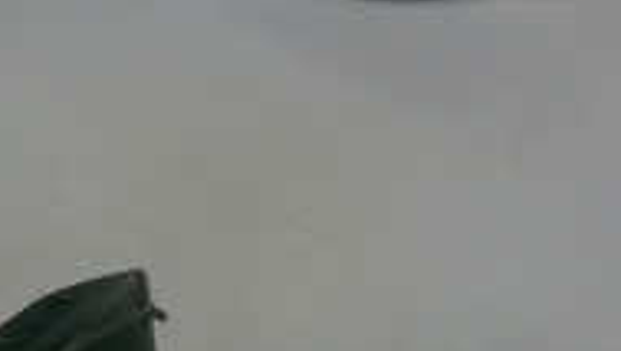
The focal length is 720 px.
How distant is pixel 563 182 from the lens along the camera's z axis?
0.747 ft

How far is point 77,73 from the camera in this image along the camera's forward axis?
0.304 m

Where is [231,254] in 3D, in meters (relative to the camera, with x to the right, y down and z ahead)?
(-0.022, 0.023, 0.213)

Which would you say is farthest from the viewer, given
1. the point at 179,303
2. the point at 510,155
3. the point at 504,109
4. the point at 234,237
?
the point at 504,109

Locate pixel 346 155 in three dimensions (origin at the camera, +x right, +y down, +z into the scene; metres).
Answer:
(0.013, -0.006, 0.248)

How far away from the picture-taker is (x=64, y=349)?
72 millimetres

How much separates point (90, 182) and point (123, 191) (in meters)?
0.013

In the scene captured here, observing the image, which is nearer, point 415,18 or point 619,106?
point 619,106

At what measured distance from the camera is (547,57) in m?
0.294

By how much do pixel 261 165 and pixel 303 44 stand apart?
0.085 m

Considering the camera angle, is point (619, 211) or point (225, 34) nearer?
point (619, 211)

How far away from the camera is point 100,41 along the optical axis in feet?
1.064

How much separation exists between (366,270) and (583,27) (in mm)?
179

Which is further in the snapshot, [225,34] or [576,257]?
[225,34]

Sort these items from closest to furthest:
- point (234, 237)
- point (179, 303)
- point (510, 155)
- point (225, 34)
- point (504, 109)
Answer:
point (179, 303), point (234, 237), point (510, 155), point (504, 109), point (225, 34)

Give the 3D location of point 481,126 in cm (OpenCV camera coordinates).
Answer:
(6.2, -1.8, 25.6)

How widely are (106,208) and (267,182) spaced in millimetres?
50

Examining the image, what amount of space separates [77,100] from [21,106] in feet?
0.064

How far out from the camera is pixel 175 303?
7.82 inches

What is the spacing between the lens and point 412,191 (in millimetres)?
230

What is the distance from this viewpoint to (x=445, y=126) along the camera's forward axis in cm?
25.8

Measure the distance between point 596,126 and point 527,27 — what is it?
0.262 feet

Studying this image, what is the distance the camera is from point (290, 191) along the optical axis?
0.234m
